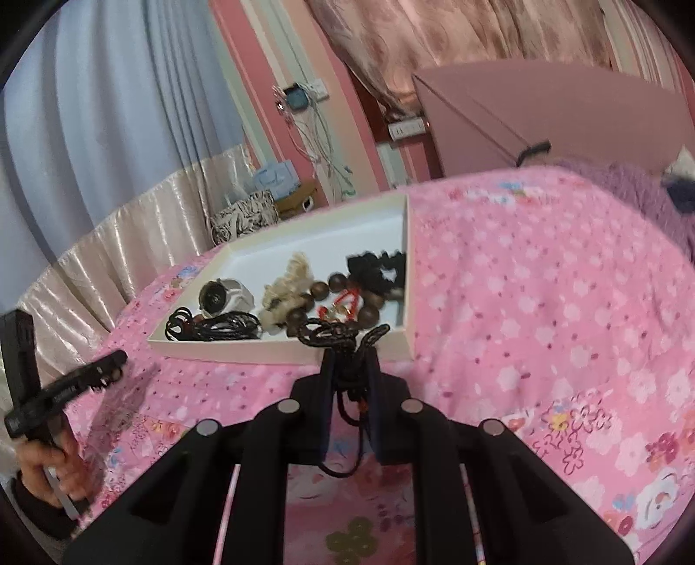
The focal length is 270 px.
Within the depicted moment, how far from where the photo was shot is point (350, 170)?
3.550 feet

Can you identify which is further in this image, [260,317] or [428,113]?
[428,113]

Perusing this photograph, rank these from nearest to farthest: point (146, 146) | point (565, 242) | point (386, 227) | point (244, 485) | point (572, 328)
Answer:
point (244, 485) → point (572, 328) → point (565, 242) → point (386, 227) → point (146, 146)

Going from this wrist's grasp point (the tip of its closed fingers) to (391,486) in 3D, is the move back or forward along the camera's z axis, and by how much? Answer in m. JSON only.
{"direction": "back", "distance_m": 0.018}

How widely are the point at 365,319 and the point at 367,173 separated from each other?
39.75 inches

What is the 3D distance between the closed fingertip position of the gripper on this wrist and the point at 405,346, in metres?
0.05

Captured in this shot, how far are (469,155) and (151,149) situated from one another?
1063mm

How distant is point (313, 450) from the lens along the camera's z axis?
0.208ft

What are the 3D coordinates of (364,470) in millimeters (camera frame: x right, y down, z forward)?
(9, 104, 124)

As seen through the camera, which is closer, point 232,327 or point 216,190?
point 232,327

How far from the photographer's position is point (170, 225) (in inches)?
26.27

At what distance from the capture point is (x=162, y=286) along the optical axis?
20.84 inches

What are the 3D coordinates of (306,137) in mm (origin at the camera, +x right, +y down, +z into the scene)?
(-176, -633, 1024)

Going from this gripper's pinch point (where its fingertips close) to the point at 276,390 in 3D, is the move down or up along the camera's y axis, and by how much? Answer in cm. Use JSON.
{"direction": "down", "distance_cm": 4.7}

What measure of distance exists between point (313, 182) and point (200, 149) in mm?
521

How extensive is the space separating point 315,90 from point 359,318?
1059 mm

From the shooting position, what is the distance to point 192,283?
37.1 centimetres

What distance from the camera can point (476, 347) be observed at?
16.1 cm

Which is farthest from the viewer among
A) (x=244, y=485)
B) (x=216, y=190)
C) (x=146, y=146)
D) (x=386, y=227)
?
(x=216, y=190)

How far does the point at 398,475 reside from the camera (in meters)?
0.12

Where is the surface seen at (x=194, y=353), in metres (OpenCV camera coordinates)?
(-0.164, 0.073, 0.247)

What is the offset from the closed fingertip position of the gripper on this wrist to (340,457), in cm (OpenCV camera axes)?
(-0.6, 6.5, 0.6)

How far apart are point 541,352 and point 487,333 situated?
1.67 inches

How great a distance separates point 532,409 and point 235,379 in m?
0.23

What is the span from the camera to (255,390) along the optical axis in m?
0.20

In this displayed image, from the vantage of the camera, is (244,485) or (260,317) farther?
(260,317)

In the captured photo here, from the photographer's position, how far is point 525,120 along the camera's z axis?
704 millimetres
